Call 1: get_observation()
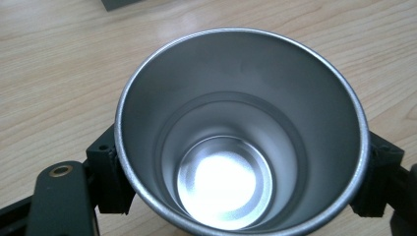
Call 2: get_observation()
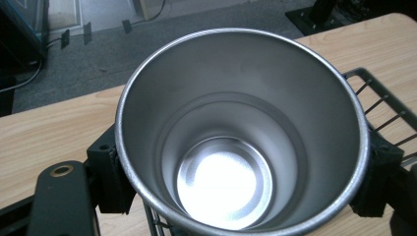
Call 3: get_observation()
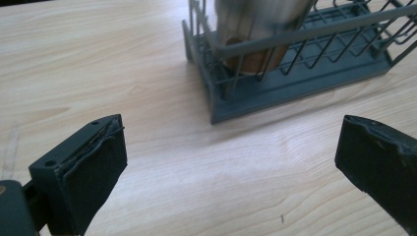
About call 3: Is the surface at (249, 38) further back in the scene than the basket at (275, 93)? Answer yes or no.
no
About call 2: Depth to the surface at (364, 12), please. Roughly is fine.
I'd estimate 133 cm.
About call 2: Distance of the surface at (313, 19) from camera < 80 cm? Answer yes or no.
no
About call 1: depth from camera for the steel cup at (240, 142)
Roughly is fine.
Estimated at 11 cm.
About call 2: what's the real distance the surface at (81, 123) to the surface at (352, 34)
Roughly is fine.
About 47 cm.
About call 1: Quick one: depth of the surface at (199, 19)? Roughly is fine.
The depth is 21 cm.
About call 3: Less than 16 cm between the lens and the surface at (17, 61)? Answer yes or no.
no
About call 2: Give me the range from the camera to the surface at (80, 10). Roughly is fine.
It's roughly 143 cm from the lens.
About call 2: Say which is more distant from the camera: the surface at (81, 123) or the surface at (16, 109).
The surface at (16, 109) is deeper.
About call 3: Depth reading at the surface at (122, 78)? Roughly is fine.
Maybe 25 cm.
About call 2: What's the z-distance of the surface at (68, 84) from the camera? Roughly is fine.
Depth: 111 cm.
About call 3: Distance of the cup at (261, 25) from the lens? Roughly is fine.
15 cm or so.
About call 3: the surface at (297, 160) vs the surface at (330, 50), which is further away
The surface at (330, 50) is farther.
